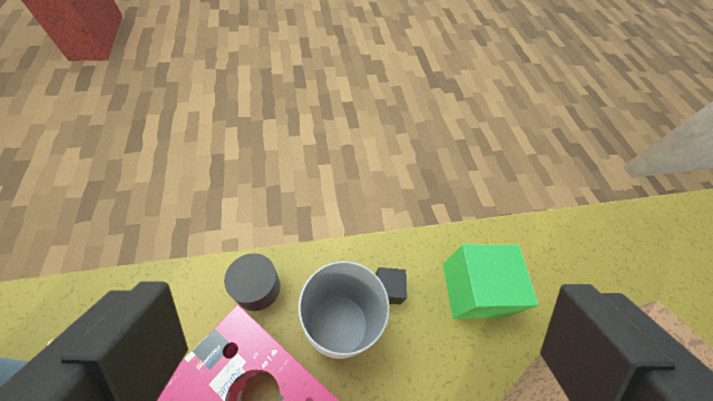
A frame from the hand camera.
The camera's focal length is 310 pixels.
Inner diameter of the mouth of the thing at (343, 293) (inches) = 2.4
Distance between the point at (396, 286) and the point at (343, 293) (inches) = 2.0
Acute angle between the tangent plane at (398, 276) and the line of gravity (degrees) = 90
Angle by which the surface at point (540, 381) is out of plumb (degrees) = 0
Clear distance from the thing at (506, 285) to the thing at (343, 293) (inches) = 3.3
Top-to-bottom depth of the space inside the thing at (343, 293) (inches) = 3.3
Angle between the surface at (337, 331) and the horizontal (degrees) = 0
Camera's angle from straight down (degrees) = 31
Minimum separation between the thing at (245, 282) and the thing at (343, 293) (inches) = 1.4
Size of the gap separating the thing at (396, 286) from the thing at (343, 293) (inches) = 0.5
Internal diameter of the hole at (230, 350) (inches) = 0.4
